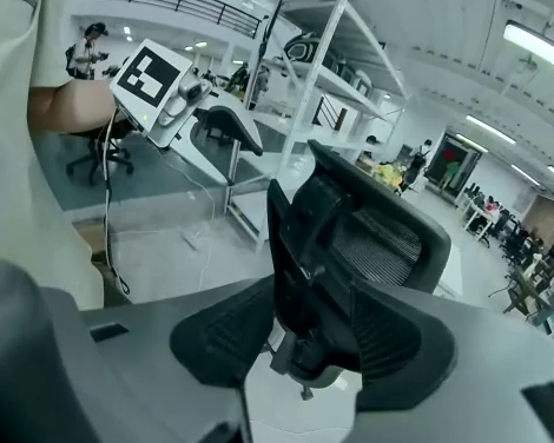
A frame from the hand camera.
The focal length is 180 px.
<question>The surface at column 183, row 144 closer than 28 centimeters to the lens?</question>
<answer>Yes</answer>
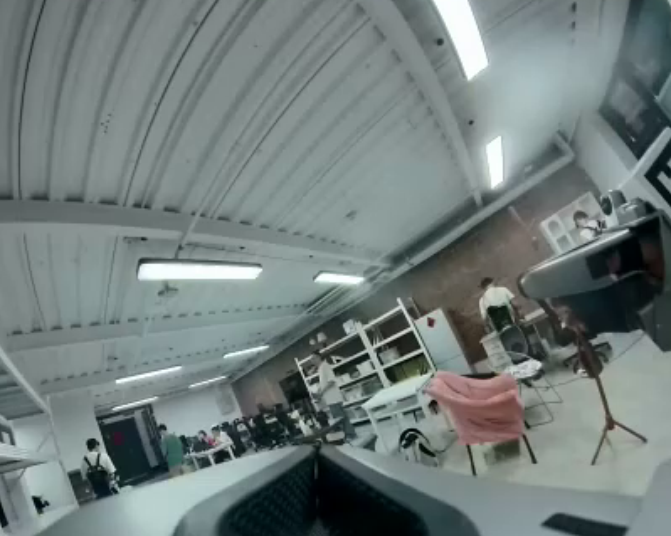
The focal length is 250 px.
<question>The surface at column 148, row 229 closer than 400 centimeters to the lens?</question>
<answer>Yes</answer>
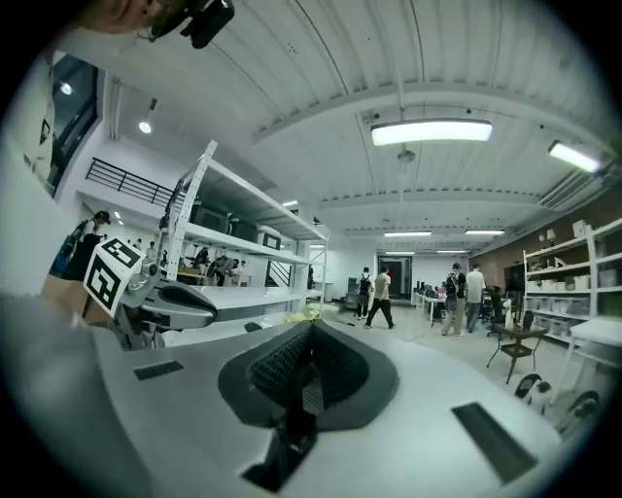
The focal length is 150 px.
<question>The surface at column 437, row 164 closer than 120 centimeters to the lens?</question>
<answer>No</answer>
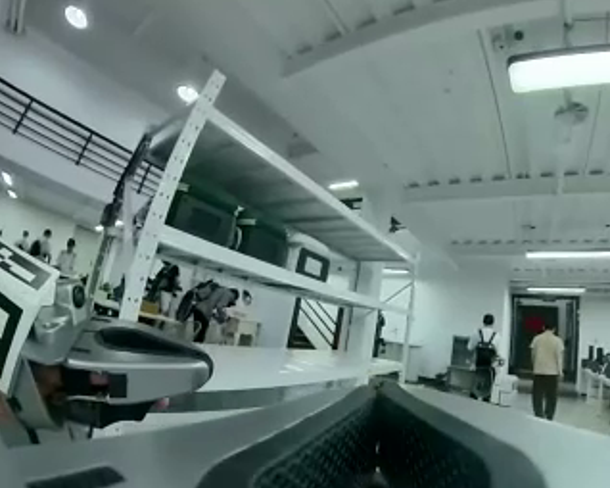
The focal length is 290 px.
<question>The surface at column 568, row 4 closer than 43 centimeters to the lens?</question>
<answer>No</answer>
